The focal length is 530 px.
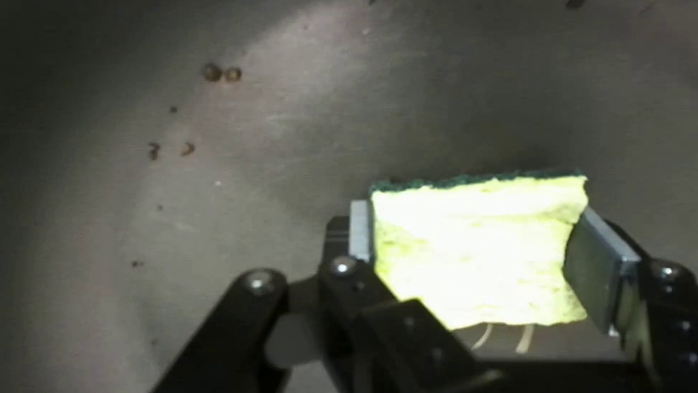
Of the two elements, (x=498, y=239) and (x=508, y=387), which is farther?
(x=498, y=239)

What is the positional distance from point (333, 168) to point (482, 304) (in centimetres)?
6.3

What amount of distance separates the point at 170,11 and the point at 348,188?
7.4 centimetres

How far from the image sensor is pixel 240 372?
0.302 ft

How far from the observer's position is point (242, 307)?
0.110 metres

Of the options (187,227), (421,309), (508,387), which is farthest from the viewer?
(187,227)

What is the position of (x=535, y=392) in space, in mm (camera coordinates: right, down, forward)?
(31, 33, 88)

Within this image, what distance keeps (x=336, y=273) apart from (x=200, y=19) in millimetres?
82

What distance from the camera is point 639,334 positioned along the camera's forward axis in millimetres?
105

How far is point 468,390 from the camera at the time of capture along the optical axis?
80 mm

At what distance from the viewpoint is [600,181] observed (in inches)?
6.45

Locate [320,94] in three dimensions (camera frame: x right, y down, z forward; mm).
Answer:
(-9, -31, 160)

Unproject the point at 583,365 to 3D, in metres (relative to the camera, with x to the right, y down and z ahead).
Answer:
(0.043, 0.031, 0.097)

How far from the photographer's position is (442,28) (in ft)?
0.486

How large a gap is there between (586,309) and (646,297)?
4.0 cm

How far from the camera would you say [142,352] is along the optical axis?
0.210 m

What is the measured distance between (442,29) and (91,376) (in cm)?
18.7

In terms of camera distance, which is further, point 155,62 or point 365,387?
point 155,62

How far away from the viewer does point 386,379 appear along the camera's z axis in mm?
100

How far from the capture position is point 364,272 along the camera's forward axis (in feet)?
0.404

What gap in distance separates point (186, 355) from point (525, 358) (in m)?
0.140

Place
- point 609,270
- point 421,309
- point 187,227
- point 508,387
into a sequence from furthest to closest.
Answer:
point 187,227 > point 609,270 > point 421,309 > point 508,387

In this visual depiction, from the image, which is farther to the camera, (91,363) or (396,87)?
(91,363)
